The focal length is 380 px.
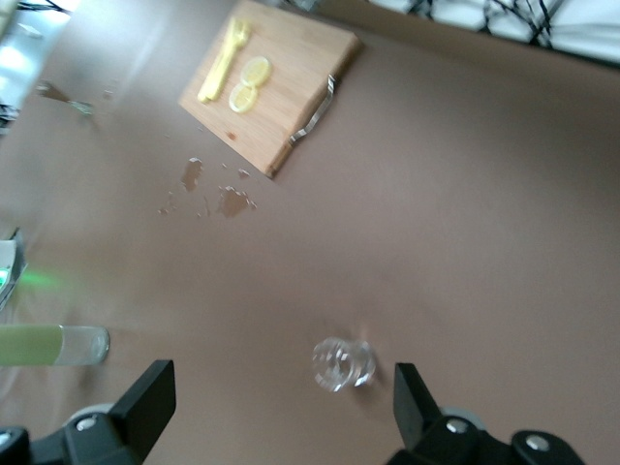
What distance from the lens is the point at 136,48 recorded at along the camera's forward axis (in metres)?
0.987

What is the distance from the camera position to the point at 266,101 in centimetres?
60.5

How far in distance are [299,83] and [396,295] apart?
35.5cm

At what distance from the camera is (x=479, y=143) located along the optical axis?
1.353ft

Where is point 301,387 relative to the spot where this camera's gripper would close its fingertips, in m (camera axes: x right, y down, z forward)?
(-0.002, 0.128, 0.296)

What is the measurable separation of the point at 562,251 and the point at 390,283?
0.170 meters

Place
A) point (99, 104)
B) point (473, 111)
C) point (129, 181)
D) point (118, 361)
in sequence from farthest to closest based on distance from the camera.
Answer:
point (99, 104) → point (129, 181) → point (118, 361) → point (473, 111)

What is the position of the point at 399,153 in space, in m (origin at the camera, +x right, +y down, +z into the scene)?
(0.108, -0.100, 0.465)

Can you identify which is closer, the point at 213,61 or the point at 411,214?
the point at 411,214

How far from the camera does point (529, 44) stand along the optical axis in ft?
1.340

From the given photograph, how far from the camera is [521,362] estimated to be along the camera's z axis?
0.340m

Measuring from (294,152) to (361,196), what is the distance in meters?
0.146

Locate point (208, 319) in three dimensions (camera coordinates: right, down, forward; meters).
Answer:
(-0.161, 0.132, 0.581)

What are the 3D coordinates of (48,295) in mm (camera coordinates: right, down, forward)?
(-647, 151, 912)

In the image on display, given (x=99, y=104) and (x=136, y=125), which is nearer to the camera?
(x=136, y=125)

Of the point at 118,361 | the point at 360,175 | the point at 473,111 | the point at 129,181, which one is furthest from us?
the point at 129,181

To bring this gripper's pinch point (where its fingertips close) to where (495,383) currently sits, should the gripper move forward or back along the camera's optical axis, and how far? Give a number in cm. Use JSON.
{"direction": "forward", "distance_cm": 18.3}

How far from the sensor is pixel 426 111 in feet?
1.503

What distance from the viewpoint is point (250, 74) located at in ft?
2.104

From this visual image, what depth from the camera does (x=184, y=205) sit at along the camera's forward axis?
689mm

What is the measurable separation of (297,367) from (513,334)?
0.250 metres

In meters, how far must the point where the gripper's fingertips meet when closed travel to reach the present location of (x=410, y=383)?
0.057

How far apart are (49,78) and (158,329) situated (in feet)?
4.011

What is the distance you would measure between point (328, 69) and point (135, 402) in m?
0.527

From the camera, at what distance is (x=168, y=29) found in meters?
0.912

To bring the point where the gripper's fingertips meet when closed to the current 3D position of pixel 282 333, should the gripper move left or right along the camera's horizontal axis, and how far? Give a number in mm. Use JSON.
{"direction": "left", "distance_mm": 29}

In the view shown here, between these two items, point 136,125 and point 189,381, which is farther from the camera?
point 136,125
